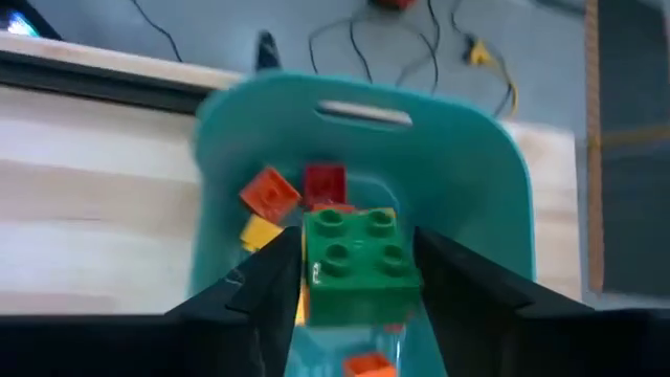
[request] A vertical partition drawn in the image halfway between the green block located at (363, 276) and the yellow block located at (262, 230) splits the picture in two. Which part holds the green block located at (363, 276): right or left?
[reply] right
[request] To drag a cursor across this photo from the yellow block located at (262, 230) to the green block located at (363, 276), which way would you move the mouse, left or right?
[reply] right
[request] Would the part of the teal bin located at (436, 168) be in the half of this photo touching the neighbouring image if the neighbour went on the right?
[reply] yes
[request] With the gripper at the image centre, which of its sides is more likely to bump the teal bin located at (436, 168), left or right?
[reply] right
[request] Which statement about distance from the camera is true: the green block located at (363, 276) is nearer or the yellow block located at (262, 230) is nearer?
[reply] the green block is nearer
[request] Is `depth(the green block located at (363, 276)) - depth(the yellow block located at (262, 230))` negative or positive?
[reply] negative
